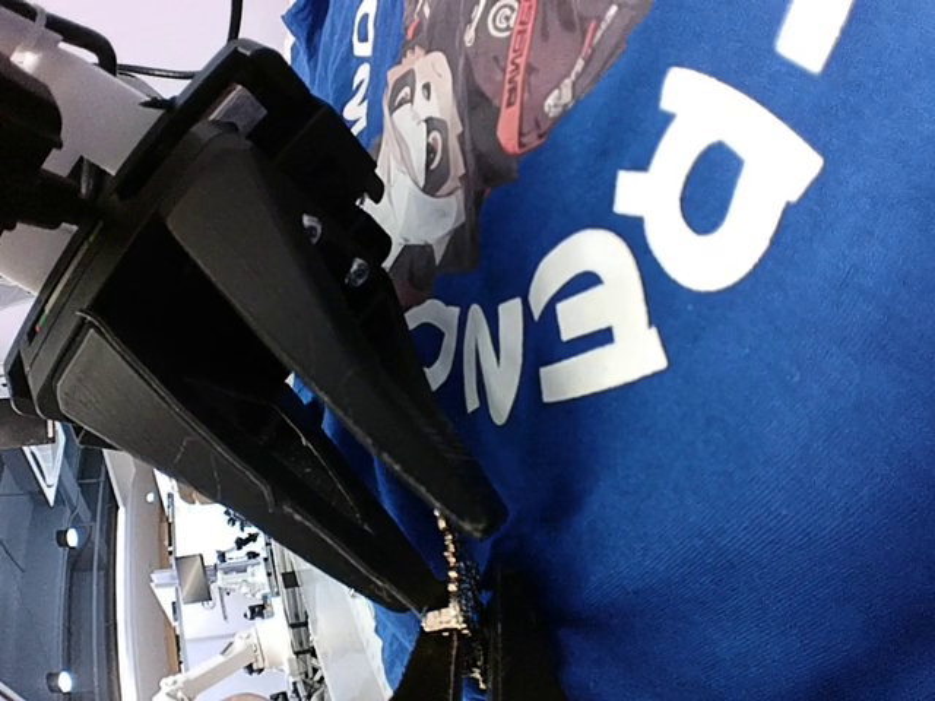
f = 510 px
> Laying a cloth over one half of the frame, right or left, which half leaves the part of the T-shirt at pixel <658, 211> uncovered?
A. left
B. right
A
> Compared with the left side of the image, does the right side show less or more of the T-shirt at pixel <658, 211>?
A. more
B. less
A
